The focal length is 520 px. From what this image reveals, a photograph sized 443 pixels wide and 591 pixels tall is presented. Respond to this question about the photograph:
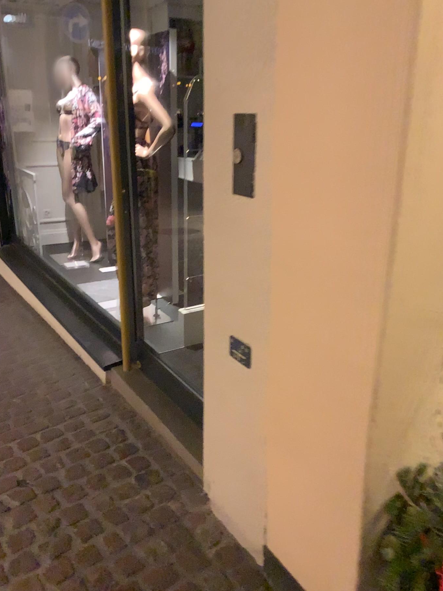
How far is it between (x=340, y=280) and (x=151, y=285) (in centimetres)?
173

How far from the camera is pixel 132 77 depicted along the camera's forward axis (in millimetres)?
2282

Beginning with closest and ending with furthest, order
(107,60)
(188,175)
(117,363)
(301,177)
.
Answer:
(301,177), (107,60), (188,175), (117,363)

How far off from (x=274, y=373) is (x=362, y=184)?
60 cm

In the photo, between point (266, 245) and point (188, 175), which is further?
point (188, 175)

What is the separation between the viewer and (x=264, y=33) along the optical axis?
1201 mm

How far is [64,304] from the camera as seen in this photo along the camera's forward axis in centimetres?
371

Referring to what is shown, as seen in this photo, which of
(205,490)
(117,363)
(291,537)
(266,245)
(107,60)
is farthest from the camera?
(117,363)

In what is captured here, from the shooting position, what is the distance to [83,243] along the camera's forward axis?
4791mm

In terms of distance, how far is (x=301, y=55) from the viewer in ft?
3.53

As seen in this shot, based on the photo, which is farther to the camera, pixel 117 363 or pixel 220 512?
pixel 117 363

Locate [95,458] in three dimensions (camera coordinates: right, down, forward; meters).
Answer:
(-0.54, 0.70, 2.21)

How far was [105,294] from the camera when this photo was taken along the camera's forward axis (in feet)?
11.6

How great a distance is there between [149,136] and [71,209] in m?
2.60

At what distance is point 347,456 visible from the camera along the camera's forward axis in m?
1.19

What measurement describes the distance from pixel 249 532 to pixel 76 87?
3951 millimetres

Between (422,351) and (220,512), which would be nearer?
(422,351)

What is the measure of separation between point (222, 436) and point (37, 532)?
2.45ft

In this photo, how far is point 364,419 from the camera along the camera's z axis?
1118 mm

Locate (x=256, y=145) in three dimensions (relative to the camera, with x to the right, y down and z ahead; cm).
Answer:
(9, -38, 131)

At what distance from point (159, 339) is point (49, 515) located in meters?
1.37

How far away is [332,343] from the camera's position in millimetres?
1163

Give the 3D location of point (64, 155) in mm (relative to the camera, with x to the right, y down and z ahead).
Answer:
(-1410, -1252, 4615)
